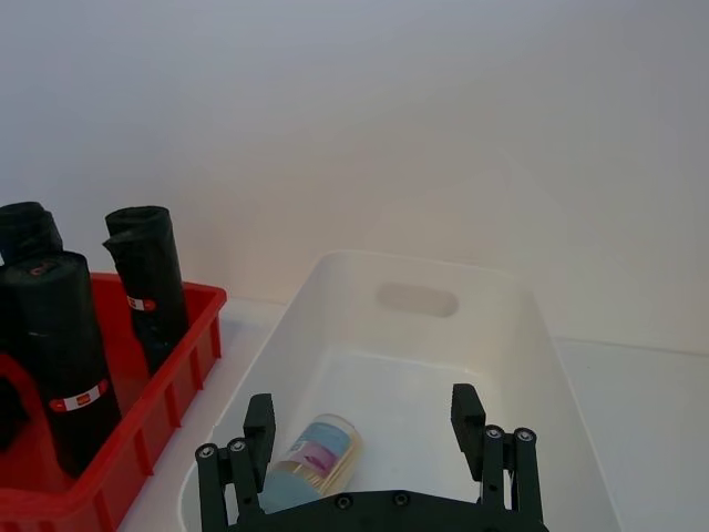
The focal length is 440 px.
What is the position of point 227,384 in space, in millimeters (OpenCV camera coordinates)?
(-120, 113, 418)

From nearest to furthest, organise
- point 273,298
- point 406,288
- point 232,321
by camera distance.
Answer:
point 406,288 → point 232,321 → point 273,298

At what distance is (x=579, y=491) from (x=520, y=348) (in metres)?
0.155

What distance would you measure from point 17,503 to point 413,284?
0.323m

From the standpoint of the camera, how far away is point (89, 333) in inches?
10.97

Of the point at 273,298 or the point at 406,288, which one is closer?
the point at 406,288

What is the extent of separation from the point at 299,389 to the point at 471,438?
0.851 ft

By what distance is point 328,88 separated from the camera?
16.88 inches

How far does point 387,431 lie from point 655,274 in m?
0.345

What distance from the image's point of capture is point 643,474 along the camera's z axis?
355mm

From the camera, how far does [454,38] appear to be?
1.302ft

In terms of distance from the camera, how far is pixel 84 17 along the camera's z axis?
426 millimetres

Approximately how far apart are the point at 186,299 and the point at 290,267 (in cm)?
13.5

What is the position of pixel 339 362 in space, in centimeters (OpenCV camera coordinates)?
(-1.4, 9.8, 44.5)

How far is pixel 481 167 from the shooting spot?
17.55 inches

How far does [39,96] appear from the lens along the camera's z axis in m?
0.467

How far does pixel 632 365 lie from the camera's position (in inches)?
18.86

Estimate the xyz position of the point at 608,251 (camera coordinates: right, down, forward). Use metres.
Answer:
(0.276, -0.017, 0.468)

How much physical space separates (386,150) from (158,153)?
0.250 m

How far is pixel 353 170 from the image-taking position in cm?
46.3

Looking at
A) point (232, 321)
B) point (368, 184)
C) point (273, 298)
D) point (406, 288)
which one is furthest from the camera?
point (273, 298)
